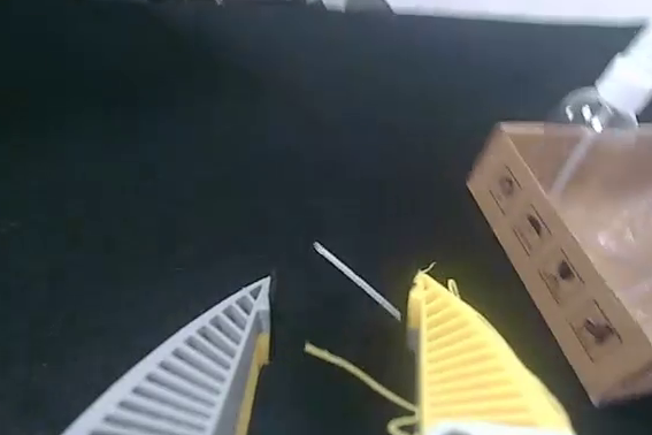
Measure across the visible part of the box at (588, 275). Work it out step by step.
True span ~ 13.5 cm
Edge pixels: (588, 158), (588, 394)
Span in pixels = 394 - 158 = 236 px
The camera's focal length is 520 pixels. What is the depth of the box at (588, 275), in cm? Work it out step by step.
Distance = focal length * true span / span in pixels = 520 * 13.5 / 236 = 29.7 cm
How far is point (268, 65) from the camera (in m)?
0.410
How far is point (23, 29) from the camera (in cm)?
37.5
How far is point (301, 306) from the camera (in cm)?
26.3
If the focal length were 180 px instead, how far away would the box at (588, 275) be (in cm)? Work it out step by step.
Distance = focal length * true span / span in pixels = 180 * 13.5 / 236 = 10.3 cm
